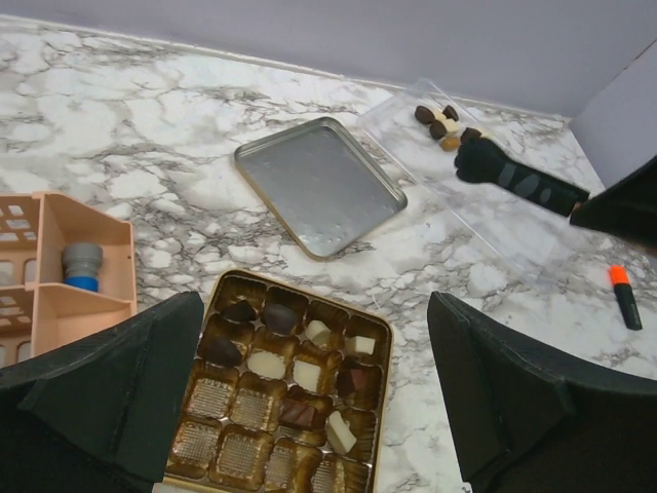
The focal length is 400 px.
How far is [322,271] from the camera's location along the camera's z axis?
47.9 cm

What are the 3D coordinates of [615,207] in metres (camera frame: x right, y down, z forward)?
(0.198, -0.031, 0.278)

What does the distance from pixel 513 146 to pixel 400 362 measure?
517mm

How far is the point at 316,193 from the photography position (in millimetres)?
532

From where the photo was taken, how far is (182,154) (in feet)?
1.62

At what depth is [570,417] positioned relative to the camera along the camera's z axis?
0.06 metres

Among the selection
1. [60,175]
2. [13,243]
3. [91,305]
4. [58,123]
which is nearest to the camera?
[91,305]

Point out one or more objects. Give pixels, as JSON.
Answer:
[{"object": "clear plastic sheet", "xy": [493, 226]}]

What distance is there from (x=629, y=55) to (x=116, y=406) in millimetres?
1020

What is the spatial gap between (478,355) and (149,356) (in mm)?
84

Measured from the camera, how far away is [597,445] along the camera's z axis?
0.186 ft

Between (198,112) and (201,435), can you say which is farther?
(198,112)

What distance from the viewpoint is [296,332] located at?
382 mm

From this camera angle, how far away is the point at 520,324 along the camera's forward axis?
546 mm

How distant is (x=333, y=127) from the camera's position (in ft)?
1.98

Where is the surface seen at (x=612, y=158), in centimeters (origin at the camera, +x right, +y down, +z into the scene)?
(57.7, -19.1, 81.8)

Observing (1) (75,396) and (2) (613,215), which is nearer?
(1) (75,396)

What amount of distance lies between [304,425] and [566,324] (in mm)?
425
